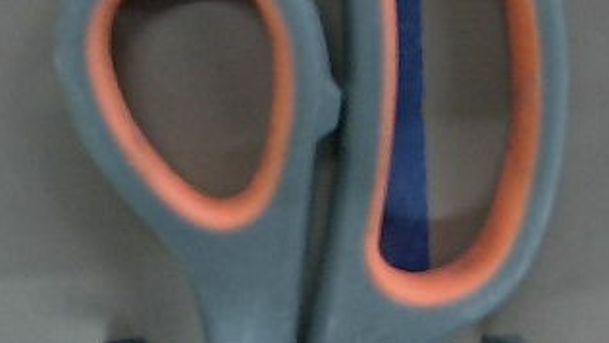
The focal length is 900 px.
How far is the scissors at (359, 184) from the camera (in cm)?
14.5
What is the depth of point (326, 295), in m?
0.14
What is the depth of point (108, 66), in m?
0.14
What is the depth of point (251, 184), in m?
0.15
